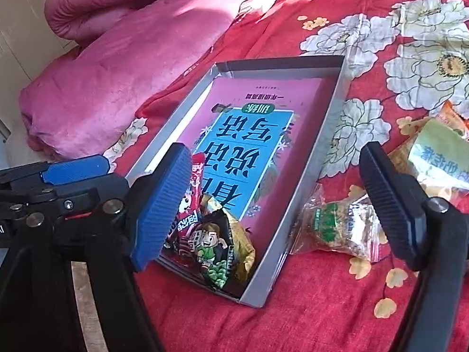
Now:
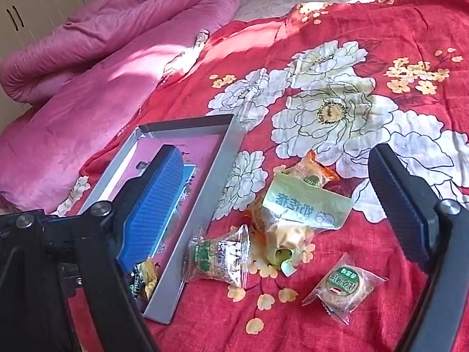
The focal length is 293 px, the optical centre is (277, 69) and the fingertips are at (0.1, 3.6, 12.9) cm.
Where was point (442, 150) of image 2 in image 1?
out of view
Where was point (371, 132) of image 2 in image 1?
out of view
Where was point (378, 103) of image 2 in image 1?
out of view
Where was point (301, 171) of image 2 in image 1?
[444, 123]
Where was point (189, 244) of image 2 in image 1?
[304, 207]
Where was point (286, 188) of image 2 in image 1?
[434, 141]
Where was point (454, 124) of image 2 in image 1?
out of view
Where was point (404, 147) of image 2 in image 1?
out of view
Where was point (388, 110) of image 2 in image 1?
out of view
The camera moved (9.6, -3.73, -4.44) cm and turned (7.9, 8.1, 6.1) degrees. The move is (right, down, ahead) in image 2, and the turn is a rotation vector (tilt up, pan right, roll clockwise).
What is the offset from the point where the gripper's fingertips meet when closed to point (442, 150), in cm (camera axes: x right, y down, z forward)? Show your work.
In image 1: out of view, so can't triangulate
Depth by eye ≈ 24.9 cm
Right of the camera ≈ 16.3 cm
Down from the camera ≈ 7.9 cm
Offset = (right, down, depth) - fingertips = (16.3, 7.9, 24.9) - (0.1, 3.6, 12.9) = (16.2, 4.3, 12.0) cm
Would the fingertips close on that exact spot? no
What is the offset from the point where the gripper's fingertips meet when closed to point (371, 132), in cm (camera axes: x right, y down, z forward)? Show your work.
In image 1: out of view, so can't triangulate
Depth by eye ≈ 30.7 cm
Right of the camera ≈ 10.4 cm
Down from the camera ≈ 6.9 cm
Offset = (right, down, depth) - fingertips = (10.4, 6.9, 30.7) - (0.1, 3.6, 12.9) = (10.3, 3.3, 17.8) cm
Would the fingertips close on that exact spot? no
